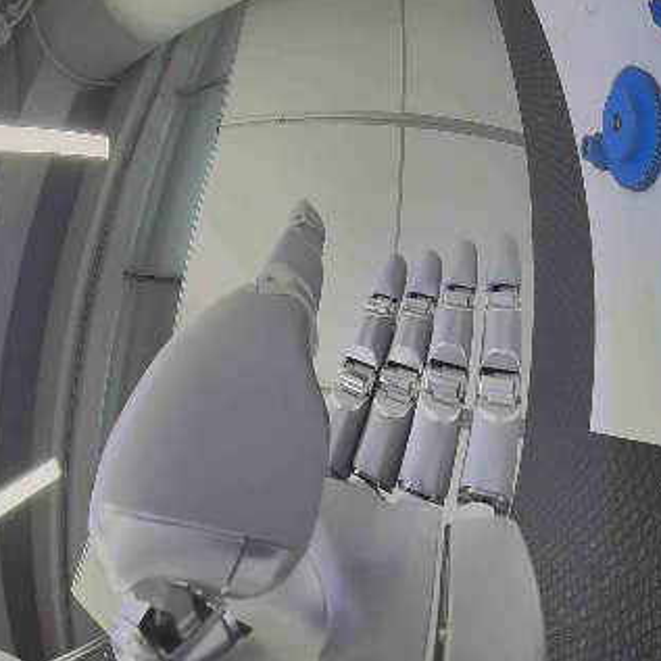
Query: ok so the point at (78, 474) and the point at (328, 69), which one is further away from the camera in this shot
Result: point at (78, 474)
Query: Calculate the distance from the point at (378, 172) to the point at (169, 121). I need it in millimeters. Just the number.
Result: 1849
Query: Distance of the point at (286, 84) from camera < 800 millimetres?
Result: no
Query: What distance is the point at (169, 121) from the camera at? I need it in millimeters. Just the number.
Result: 1787
Query: Which is farther out, the point at (184, 99) or the point at (378, 172)?
Result: point at (184, 99)
